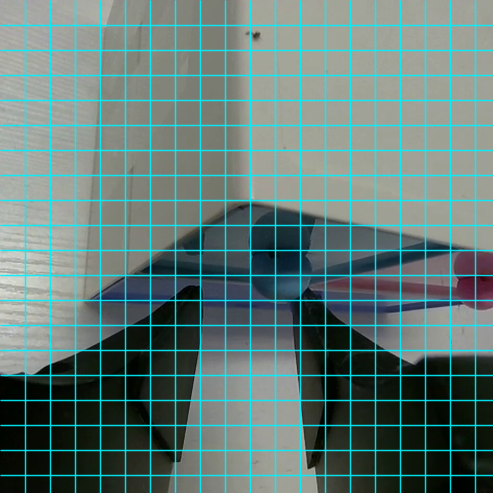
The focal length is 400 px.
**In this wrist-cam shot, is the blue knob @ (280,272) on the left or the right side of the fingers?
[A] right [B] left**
[A]

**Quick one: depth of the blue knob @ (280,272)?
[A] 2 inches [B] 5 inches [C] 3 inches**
[B]

